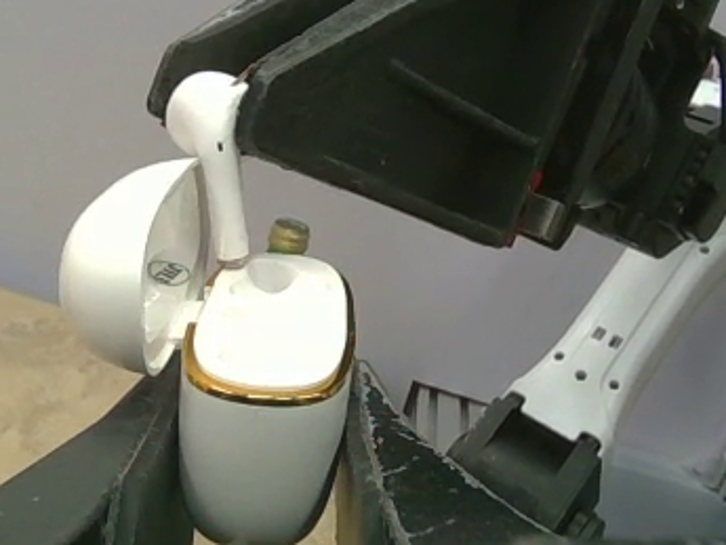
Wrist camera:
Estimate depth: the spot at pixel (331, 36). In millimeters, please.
Somewhere near 138 mm.

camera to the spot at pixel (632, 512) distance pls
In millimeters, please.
That's 700 mm.

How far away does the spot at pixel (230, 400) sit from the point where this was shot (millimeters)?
Somewhere near 100 mm.

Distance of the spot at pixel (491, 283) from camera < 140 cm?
Yes

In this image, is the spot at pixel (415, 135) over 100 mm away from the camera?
Yes

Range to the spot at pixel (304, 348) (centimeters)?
Estimated at 11.1 cm.

